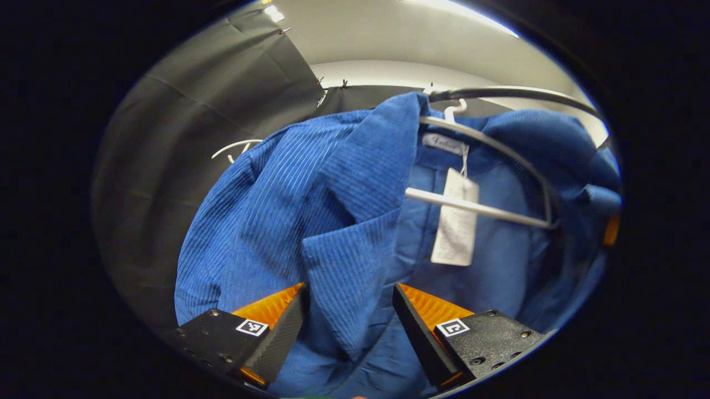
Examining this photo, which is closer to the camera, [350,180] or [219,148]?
[350,180]

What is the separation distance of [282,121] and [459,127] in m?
0.849

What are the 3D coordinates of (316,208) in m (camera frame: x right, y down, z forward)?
(-0.028, 0.005, 0.128)

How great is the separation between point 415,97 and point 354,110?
85.5cm

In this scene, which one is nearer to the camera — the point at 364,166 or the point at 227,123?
the point at 364,166

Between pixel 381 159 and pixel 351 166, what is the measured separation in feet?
0.076

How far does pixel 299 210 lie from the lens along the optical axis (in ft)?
0.408

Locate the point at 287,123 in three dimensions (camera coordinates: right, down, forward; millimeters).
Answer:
(-342, -455, 786)

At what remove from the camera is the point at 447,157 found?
0.585 feet

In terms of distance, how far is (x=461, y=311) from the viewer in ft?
0.248

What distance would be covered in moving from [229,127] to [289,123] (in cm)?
36.4

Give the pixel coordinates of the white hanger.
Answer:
(477, 207)

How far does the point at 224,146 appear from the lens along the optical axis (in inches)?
19.86

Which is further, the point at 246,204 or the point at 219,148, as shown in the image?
the point at 219,148

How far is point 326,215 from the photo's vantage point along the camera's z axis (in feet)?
0.421

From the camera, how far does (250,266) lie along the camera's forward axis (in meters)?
0.107

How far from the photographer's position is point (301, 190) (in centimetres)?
12.5

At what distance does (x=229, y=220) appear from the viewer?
127mm
